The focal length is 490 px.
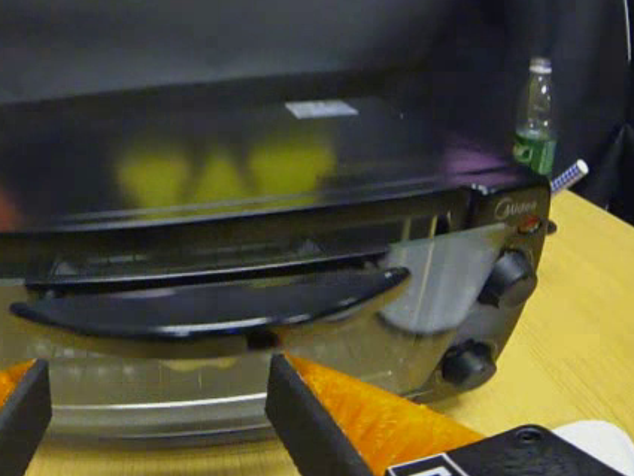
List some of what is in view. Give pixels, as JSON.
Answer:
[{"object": "worktop", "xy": [603, 320]}, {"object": "shiny black plastic handle", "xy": [208, 308]}]

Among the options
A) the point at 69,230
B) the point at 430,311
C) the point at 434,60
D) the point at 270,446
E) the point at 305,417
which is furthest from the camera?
the point at 434,60

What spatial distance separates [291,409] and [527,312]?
1.091ft

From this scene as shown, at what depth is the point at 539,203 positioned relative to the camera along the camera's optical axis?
222 millimetres

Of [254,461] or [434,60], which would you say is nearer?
[254,461]

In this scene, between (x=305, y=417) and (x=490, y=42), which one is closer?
(x=305, y=417)

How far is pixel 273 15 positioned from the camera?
1.872 feet

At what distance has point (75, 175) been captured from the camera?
0.215 metres

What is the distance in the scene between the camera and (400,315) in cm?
20.5

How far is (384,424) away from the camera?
0.384 feet

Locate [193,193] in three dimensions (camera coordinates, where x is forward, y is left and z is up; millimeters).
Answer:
(196, 52, 21)

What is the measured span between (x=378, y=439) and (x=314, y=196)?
11.7 centimetres

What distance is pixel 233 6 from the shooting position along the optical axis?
54.7 centimetres

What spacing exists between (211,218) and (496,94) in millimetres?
690

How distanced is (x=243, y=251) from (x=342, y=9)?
545 millimetres

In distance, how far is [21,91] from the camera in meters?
0.502

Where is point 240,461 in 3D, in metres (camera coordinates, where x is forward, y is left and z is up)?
(0.265, 0.034, -0.158)

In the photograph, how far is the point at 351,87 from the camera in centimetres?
64.2
